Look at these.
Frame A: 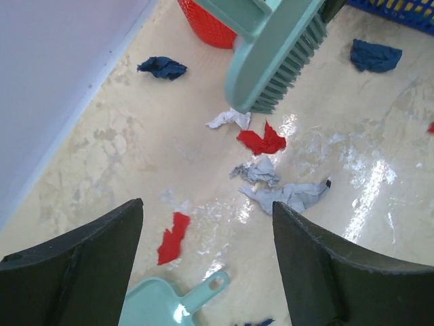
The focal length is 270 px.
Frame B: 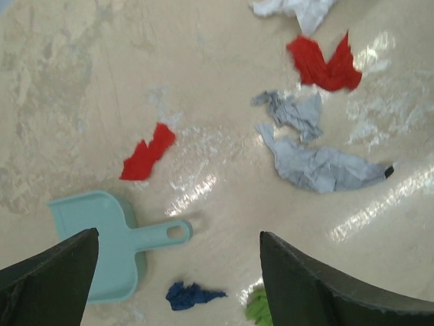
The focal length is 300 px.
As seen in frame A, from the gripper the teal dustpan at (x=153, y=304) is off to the left.
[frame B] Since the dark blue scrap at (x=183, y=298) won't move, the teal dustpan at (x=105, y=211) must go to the right in the image to meet it.
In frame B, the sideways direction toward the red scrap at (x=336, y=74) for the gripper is right.
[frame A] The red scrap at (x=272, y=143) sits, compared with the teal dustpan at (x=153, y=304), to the right in the photo.
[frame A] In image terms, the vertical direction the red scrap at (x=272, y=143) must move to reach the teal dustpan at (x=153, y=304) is down.
